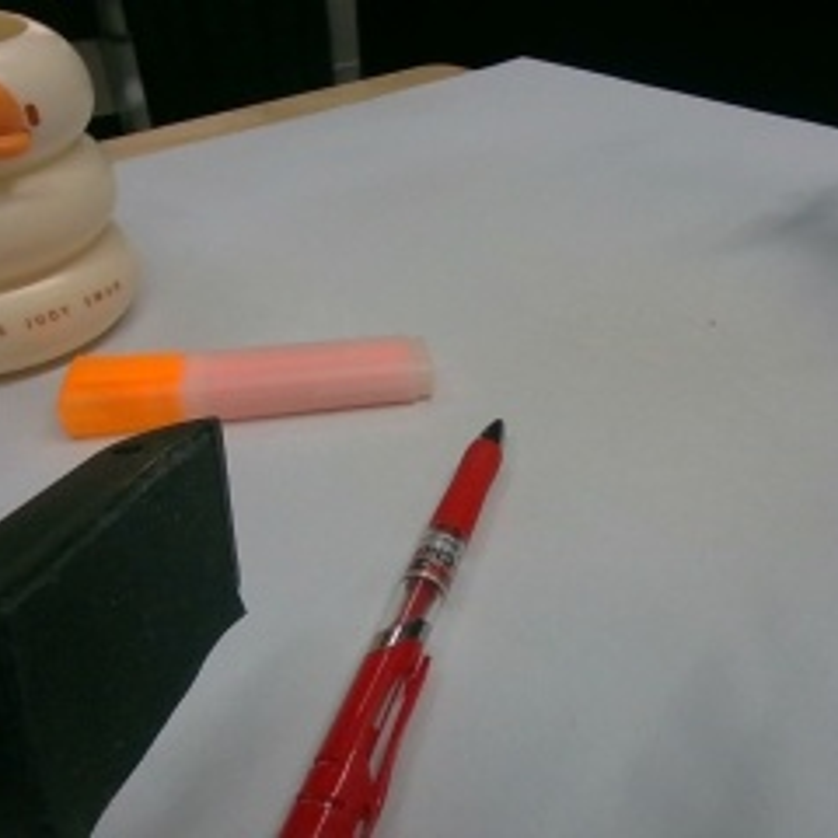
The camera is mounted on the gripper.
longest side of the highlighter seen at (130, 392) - 0.112 metres
